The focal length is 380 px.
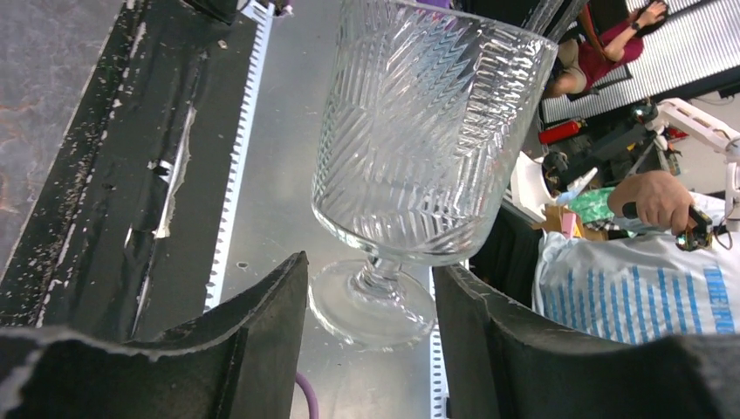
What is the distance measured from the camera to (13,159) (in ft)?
0.901

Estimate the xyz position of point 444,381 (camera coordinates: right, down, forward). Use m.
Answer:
(0.105, 0.262, 0.581)

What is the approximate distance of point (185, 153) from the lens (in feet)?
1.199

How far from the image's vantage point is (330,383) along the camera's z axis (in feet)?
1.403

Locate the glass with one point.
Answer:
(419, 147)

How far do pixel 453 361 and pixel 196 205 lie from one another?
324 mm

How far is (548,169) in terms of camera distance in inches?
34.59

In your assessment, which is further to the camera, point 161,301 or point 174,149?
point 174,149

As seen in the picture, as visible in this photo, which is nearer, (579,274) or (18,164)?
(18,164)

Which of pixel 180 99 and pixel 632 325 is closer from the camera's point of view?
pixel 180 99

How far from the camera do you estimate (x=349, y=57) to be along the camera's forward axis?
108mm

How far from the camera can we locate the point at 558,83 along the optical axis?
327.1 centimetres

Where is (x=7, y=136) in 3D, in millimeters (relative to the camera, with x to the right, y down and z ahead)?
(-271, -55, 275)

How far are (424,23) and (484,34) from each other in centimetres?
1.5

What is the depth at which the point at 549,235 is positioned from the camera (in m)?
1.066

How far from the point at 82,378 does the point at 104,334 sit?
319 mm

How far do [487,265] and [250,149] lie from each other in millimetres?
799

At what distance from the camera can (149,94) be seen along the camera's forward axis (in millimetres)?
356
